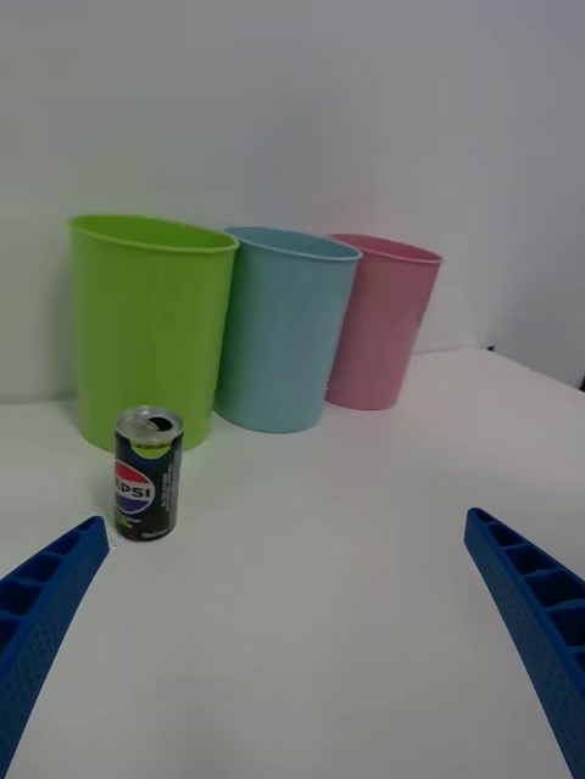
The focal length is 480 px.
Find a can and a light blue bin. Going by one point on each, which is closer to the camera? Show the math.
Can: at (149, 450), depth ≈ 35.9 cm
Light blue bin: at (285, 314), depth ≈ 52.5 cm
Compare the depths: 35.9 < 52.5
Closer to the camera: can
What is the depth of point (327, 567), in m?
0.402
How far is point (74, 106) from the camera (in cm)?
46.6
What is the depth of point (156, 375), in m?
0.466
